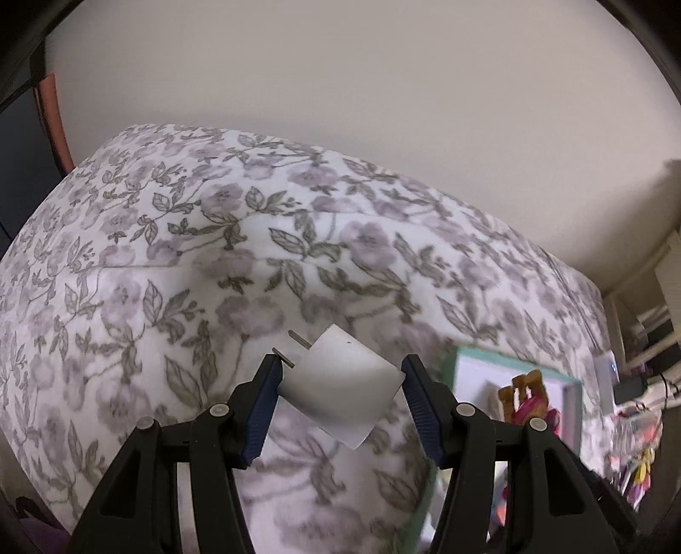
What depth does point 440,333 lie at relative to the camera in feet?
0.865

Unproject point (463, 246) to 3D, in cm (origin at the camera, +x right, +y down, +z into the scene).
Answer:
(17.5, -6.5, 33.7)

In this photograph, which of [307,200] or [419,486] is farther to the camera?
[307,200]

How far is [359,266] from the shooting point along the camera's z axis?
289mm

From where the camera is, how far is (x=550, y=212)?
347 mm

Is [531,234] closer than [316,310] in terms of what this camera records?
No

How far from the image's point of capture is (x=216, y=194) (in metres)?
0.317

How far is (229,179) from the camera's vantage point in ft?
1.100

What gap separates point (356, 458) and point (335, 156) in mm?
425

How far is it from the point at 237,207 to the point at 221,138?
222 millimetres

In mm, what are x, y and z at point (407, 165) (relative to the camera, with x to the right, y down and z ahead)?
(115, -215, 393)

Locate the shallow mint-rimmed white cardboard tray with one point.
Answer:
[574, 408]

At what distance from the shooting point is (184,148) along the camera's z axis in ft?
1.219

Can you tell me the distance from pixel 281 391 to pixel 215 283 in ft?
0.615

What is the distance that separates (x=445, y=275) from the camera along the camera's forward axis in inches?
11.91

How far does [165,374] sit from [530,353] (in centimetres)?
41.7

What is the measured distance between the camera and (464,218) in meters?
0.372

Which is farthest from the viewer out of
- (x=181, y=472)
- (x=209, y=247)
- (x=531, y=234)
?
(x=531, y=234)
